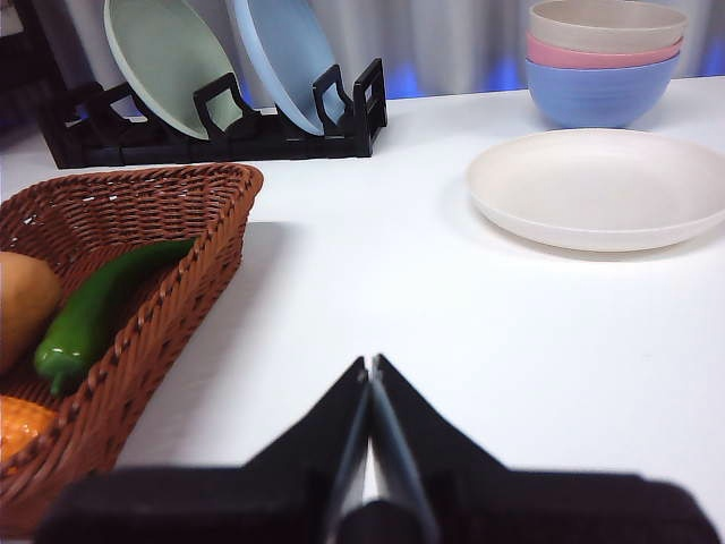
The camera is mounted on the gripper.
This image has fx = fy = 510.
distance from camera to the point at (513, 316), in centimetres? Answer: 31.1 cm
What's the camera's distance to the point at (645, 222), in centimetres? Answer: 38.0 cm
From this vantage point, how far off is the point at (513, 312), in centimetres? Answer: 31.5 cm
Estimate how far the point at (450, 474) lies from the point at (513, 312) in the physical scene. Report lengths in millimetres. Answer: 266 mm
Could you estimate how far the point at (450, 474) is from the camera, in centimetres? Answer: 6.1 cm
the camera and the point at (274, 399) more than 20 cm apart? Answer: yes
